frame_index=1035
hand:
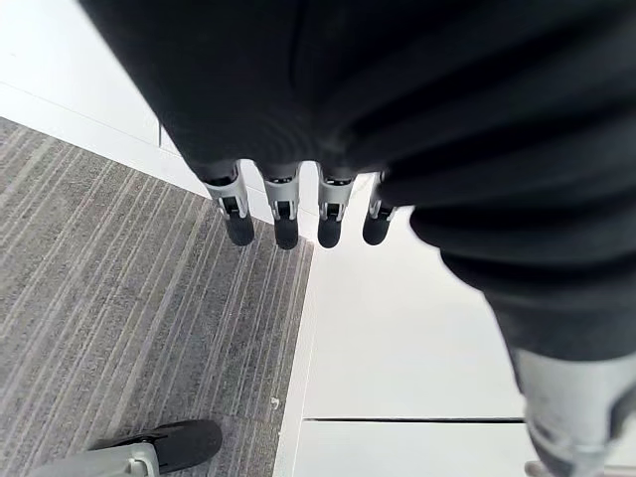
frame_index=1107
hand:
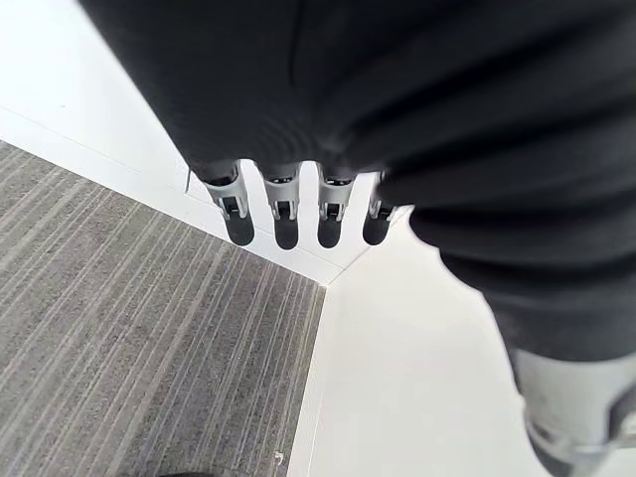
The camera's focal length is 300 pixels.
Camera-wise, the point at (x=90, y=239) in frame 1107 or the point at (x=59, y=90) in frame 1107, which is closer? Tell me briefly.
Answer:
The point at (x=59, y=90) in frame 1107 is nearer.
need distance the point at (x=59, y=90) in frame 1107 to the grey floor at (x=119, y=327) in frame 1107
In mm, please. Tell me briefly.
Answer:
Roughly 404 mm.
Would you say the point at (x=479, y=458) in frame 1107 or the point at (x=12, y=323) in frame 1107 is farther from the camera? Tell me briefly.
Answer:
I'd go with the point at (x=12, y=323) in frame 1107.
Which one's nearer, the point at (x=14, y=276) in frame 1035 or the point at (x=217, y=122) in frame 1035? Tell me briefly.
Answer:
Going with the point at (x=217, y=122) in frame 1035.
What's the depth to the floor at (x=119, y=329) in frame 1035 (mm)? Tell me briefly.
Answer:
It's about 521 mm away.
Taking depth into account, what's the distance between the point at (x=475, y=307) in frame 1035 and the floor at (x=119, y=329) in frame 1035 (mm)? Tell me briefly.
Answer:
Estimated: 563 mm.
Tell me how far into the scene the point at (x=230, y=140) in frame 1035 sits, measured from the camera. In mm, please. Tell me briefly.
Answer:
I'd estimate 78 mm.
